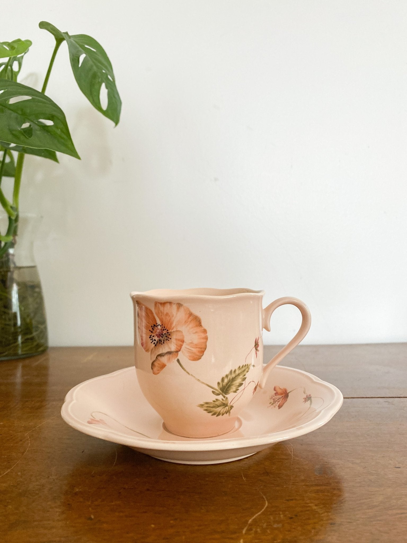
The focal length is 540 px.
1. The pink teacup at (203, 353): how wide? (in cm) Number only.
8
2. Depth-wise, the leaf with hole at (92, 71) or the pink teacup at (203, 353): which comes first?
pink teacup
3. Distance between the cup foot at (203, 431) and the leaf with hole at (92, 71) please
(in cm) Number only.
30
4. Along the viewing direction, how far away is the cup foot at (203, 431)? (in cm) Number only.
28
